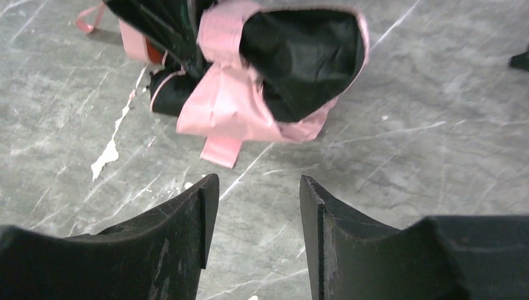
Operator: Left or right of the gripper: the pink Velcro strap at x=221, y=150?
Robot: left
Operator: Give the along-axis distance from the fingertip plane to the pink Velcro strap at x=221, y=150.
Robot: 6.5 cm
